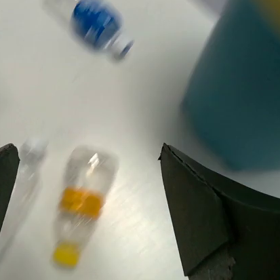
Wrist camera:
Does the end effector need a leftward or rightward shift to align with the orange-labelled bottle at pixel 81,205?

left

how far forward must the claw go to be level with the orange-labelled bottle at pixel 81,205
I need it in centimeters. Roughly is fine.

about 5 cm

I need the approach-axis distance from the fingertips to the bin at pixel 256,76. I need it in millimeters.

about 99 mm

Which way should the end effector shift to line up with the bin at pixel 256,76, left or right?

right

